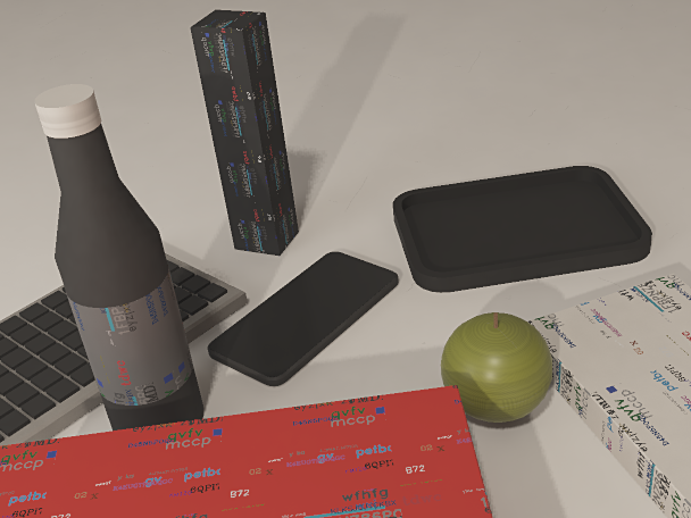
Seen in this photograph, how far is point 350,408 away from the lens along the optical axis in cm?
50.7

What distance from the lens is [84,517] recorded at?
18.20 inches

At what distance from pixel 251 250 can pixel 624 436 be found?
360 millimetres

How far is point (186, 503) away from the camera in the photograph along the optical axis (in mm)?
462

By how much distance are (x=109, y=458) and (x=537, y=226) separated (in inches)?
16.02

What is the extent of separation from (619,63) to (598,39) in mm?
77

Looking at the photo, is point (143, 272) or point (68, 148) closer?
point (68, 148)

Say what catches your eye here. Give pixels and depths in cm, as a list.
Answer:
- box (247, 128): 69.9 cm
- bottle (116, 274): 51.2 cm
- tray (518, 228): 75.3 cm
- phone (302, 318): 67.2 cm

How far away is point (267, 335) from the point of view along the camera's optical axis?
66.0 centimetres

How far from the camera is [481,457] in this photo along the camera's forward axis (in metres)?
0.553

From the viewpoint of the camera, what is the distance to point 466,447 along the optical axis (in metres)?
0.474

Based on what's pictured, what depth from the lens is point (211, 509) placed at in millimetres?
458

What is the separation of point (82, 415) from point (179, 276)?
143 mm

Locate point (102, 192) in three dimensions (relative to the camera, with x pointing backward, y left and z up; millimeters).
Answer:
(-501, 131, 36)

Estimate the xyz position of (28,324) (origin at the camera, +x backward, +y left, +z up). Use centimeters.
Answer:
(-68.6, 23.3, -4.8)

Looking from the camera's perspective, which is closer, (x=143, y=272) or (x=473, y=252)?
(x=143, y=272)

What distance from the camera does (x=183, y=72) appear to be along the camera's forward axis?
3.672ft
